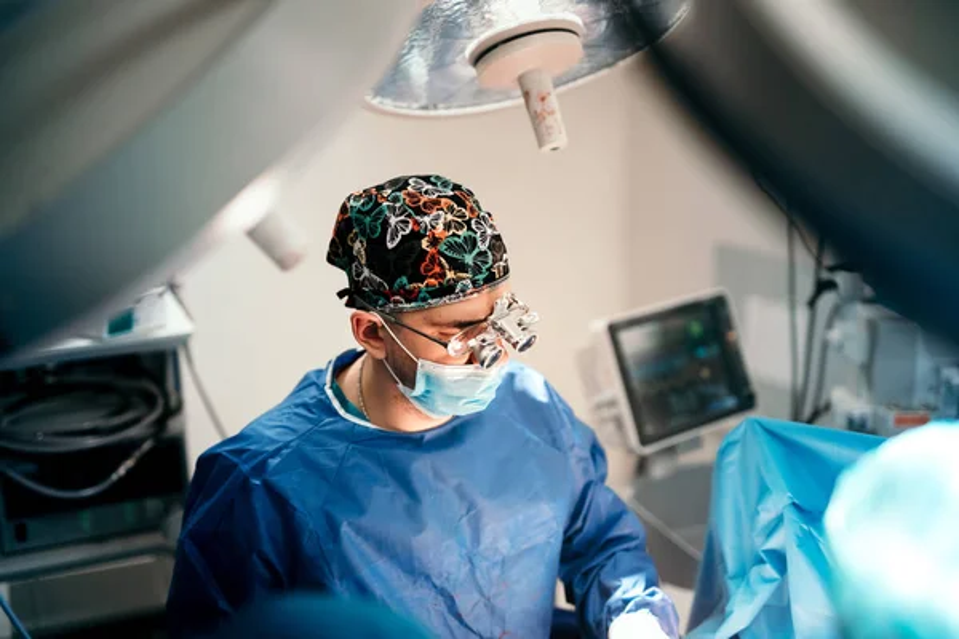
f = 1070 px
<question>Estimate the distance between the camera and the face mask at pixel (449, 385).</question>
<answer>1.40 meters.</answer>
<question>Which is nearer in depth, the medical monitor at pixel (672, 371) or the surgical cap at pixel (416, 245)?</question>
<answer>The surgical cap.</answer>
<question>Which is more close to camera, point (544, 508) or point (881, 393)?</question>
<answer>Point (544, 508).</answer>
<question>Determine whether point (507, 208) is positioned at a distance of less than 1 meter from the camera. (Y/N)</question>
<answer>N.</answer>
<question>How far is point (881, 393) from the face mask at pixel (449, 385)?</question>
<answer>0.80 meters.</answer>
